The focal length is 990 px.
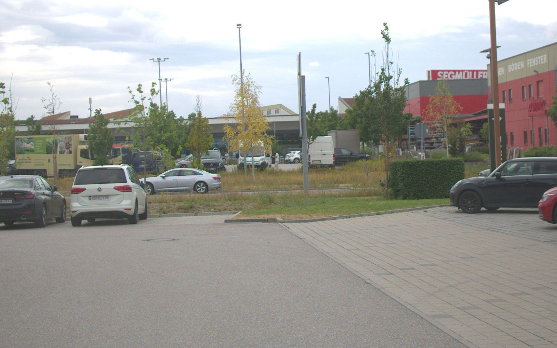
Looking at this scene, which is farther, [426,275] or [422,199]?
[422,199]

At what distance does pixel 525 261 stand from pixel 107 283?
6.15 metres

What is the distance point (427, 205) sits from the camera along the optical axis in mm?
28561

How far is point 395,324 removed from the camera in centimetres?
925

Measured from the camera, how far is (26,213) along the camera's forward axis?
26389mm

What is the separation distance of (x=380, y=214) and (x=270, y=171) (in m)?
44.6

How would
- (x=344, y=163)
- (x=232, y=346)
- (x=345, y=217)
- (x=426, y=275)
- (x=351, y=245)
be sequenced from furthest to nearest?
(x=344, y=163), (x=345, y=217), (x=351, y=245), (x=426, y=275), (x=232, y=346)

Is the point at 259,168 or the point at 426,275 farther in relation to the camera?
the point at 259,168

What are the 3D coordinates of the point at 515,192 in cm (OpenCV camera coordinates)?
(615, 58, 2554)

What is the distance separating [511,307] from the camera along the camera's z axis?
10.2 m

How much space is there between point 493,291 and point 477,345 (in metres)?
3.30

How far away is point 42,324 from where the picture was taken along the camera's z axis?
361 inches

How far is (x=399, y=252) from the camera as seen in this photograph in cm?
1628

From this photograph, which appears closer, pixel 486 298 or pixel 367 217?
pixel 486 298

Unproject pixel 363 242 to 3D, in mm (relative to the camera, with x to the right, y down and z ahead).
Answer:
(1603, 1313, 18228)

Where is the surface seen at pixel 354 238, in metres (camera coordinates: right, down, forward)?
(1.49, 1.30, 19.06)

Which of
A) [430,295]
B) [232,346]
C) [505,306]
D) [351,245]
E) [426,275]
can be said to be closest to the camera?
[232,346]

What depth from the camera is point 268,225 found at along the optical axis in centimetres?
2349

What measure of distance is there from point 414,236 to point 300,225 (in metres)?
4.36

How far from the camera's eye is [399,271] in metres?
13.6

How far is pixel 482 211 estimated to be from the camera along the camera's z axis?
85.6 feet

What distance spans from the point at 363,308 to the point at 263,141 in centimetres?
5390

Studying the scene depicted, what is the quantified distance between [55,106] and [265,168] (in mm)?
15449
